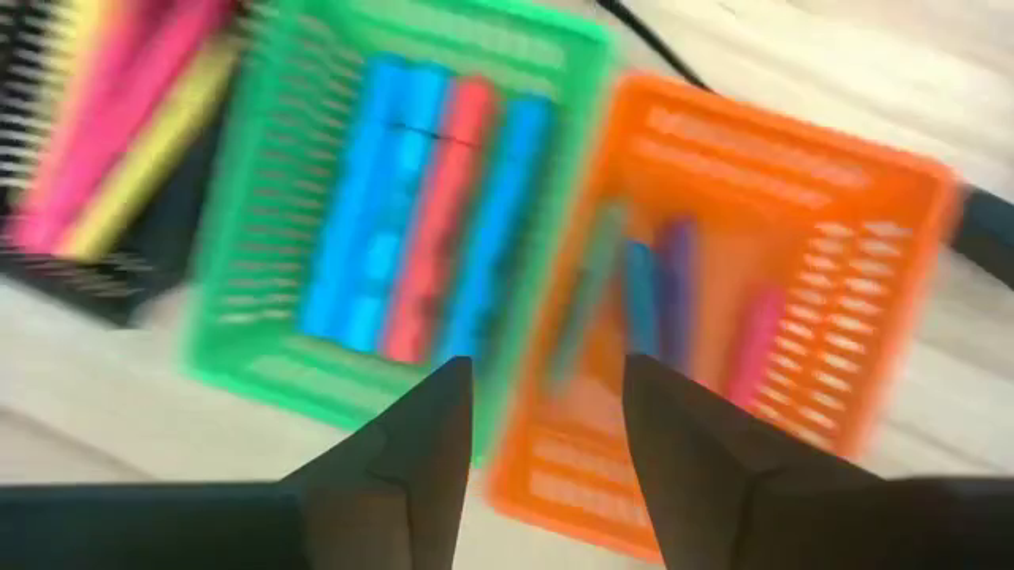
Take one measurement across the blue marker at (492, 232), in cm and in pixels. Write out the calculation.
Actual size: about 1.6 cm
Edge pixels: (475, 227), (511, 238)
Size in pixels = sqrt((511 - 475)^2 + (238 - 227)^2) = 38 px
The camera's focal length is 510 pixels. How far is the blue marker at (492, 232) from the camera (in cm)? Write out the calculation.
Distance from the camera = focal length * actual size / size in pixels = 510 * 1.6 / 38 = 21.5 cm
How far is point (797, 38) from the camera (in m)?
0.213
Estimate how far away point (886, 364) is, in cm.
16.4
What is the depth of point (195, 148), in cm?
21.8
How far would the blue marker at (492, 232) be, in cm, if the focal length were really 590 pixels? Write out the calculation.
Distance from the camera = focal length * actual size / size in pixels = 590 * 1.6 / 38 = 24.8 cm
